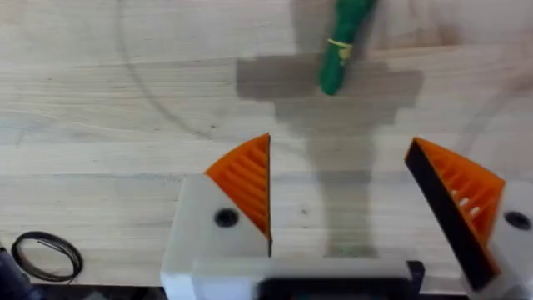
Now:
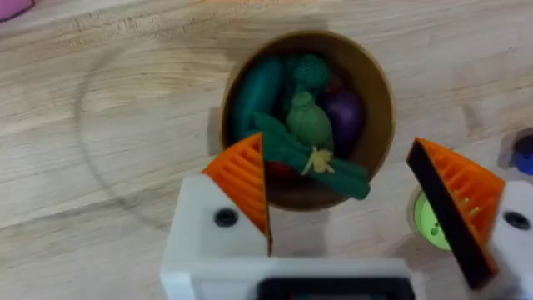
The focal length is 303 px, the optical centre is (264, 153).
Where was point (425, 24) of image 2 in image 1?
out of view
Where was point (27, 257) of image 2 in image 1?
out of view
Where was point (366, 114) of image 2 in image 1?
out of view
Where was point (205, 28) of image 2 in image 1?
out of view
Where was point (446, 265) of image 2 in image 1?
out of view
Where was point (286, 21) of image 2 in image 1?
out of view
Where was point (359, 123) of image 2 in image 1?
out of view
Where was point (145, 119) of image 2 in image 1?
out of view
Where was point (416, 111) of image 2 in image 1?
out of view
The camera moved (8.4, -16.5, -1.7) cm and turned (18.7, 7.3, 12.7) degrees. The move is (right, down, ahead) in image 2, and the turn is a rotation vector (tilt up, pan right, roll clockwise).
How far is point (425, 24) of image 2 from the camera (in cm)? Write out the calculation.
Match in image 1: out of view, so can't triangulate
Depth by eye ≈ 34.3 cm
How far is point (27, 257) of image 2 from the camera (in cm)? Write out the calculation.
Match in image 1: out of view, so can't triangulate
Depth by eye ≈ 32.5 cm
